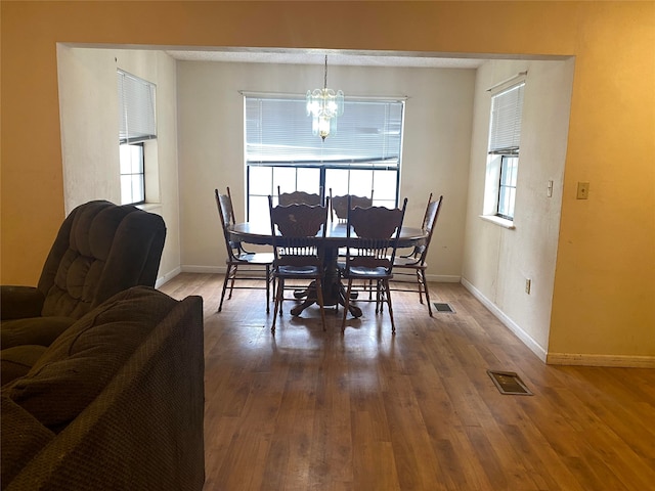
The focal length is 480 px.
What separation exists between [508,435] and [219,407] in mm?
1452

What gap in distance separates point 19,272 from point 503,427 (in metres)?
3.14

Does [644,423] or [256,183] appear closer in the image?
[644,423]

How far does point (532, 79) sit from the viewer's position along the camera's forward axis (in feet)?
11.9

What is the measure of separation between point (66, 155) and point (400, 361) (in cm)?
257

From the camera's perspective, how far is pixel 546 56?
2994 millimetres

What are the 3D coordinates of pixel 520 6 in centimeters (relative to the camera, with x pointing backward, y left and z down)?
(-291, -117, -145)

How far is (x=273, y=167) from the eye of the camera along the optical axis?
5559 millimetres

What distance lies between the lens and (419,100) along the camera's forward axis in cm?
534

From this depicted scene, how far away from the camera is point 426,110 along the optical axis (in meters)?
5.36

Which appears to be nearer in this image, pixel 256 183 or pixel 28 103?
pixel 28 103

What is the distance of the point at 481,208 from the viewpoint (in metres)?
4.93

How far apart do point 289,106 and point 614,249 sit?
142 inches

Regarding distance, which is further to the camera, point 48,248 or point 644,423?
point 48,248

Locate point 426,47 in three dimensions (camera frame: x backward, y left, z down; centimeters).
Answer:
(-299, -61, -123)

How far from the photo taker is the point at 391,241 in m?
3.70

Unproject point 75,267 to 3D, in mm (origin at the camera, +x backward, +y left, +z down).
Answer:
(-2379, 1249, 109)

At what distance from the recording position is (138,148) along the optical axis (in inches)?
187

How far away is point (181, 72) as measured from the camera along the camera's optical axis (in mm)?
5320

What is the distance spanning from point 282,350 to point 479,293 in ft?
7.80

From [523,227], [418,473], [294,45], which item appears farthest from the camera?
[523,227]

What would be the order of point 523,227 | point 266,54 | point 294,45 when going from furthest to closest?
point 266,54
point 523,227
point 294,45

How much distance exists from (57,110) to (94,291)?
149cm
